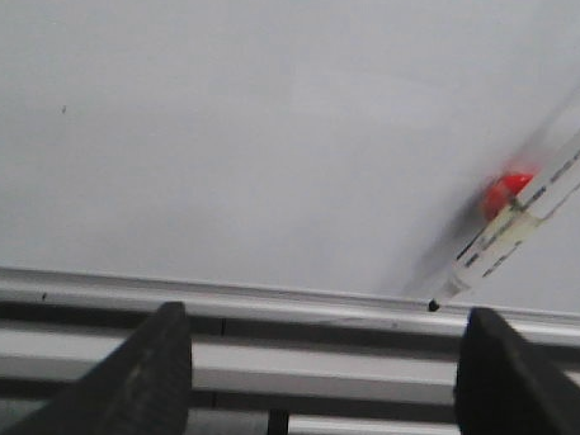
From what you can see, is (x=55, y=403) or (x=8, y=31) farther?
(x=8, y=31)

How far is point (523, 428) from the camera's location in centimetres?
8.5

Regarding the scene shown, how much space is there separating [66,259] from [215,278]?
0.216 ft

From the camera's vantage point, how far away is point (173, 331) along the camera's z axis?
100mm

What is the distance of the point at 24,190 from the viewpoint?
0.871 feet

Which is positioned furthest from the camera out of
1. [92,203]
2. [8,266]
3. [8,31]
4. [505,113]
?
[8,266]

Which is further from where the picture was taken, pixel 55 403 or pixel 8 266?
pixel 8 266

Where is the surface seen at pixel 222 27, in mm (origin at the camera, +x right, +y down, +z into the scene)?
(-24, -67, 218)

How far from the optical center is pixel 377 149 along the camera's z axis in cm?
25.1

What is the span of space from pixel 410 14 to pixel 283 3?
0.045 meters

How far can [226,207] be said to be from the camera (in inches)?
10.68

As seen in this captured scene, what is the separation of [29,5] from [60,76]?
2.7cm

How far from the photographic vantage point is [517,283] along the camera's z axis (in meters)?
0.303

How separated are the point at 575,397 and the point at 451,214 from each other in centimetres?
19.7

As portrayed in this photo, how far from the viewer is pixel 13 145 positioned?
0.822 ft

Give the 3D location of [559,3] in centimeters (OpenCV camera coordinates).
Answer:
(9.4, -7.5, 21.1)

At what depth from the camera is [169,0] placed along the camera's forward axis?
0.212 meters

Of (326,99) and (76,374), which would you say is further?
(76,374)

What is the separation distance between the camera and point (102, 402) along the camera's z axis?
8.1cm

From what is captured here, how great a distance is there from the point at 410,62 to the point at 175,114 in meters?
0.091

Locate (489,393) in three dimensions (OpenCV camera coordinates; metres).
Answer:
(0.031, 0.027, 0.097)

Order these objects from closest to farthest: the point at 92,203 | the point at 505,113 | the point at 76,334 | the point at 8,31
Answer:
the point at 8,31 → the point at 505,113 → the point at 92,203 → the point at 76,334

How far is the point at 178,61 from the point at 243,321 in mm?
149
